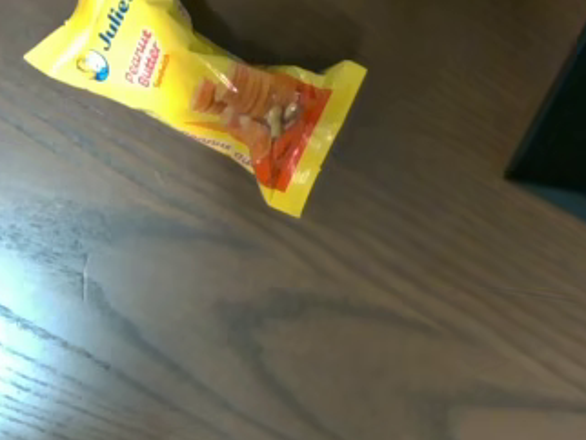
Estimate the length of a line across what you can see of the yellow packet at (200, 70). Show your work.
True span ≈ 10.9 cm
Opposite edges: (78, 2), (331, 144)
Span in pixels = √((331 − 78)² + (144 − 2)²) = 290 px
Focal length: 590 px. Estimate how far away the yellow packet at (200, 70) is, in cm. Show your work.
Distance from the camera = focal length × true span / span in pixels = 590 × 10.9 / 290 = 22.2 cm
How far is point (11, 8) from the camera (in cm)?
23.4
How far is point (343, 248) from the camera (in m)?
0.273
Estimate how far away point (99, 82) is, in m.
0.227
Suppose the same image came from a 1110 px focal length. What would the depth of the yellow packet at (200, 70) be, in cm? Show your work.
Distance from the camera = focal length × true span / span in pixels = 1110 × 10.9 / 290 = 41.7 cm
